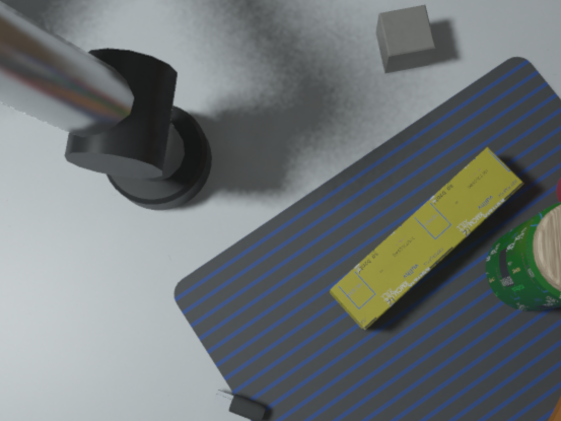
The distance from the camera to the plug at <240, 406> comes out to 24 inches.
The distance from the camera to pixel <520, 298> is 22 inches.
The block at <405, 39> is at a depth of 25 inches.
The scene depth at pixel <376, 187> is 25 inches.
